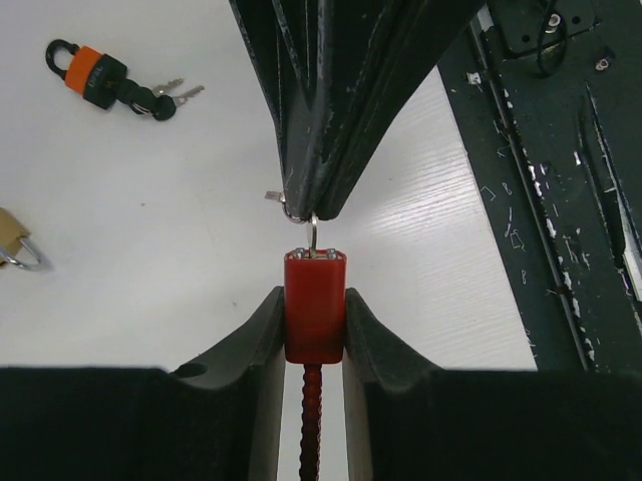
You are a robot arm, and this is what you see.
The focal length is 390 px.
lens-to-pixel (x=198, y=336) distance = 37 centimeters
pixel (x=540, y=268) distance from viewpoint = 34 centimeters
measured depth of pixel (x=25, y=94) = 38 centimeters
